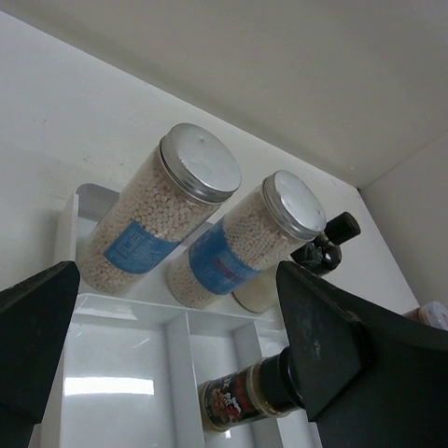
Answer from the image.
(1) what sideways move puts the gripper in line with the tray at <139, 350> (millimeters)? No need to be exact. Don't use digits.
Solution: thirty-four millimetres left
(2) Closer to the TCP: the round silver-lidded jar at <190, 175> or the blue label at <217, 268>?
Solution: the round silver-lidded jar
(3) How far away from the viewer does the tray sit (millimeters)? No need to be exact. Don't use digits.
Solution: two hundred ninety-seven millimetres
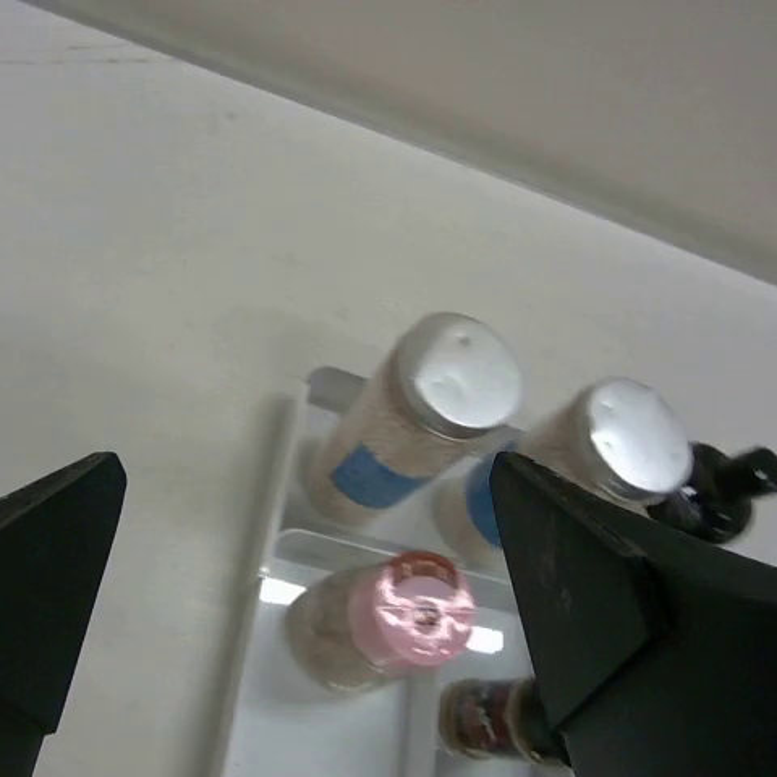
(4) what sideways move puts the gripper in line with the blue label at <363, 478> (millimeters)? No need to be exact. Don't use digits.
Solution: twenty-four millimetres right
(5) Closer to the TCP: the silver-lidded jar at <442, 389> or the tray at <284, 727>?
Solution: the silver-lidded jar
(6) How far away from the viewer does the blue label at <363, 478> sit (millimeters)? No need to be exact. Don't use digits.
Solution: three hundred twenty-four millimetres
